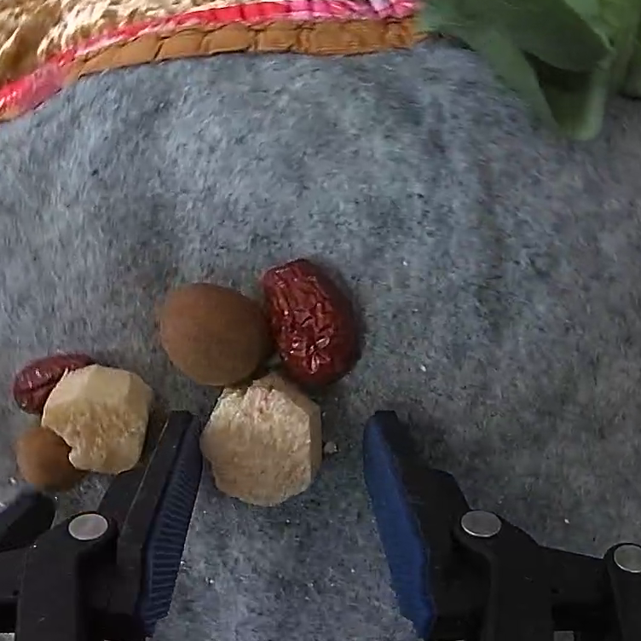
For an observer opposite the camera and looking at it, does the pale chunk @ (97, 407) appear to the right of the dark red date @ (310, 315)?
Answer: yes
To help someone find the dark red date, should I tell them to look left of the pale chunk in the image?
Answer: no
